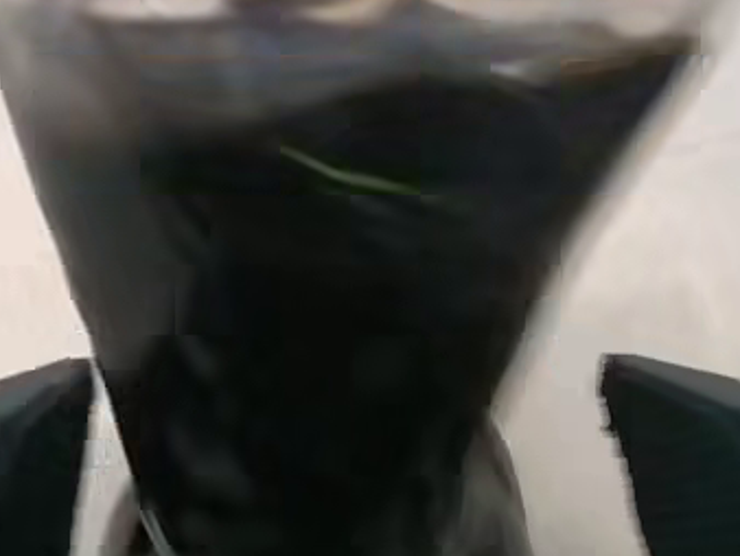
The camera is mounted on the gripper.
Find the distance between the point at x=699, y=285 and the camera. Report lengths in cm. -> Its depth is about 21.0 centimeters.
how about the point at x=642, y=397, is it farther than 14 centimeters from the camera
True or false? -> False.
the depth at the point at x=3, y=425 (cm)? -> It's roughly 7.4 centimeters from the lens.
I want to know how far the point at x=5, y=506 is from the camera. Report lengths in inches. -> Its depth is about 2.7 inches.
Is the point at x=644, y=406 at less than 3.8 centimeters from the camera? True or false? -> False.
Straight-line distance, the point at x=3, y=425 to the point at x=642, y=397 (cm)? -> They're about 6.4 centimeters apart.
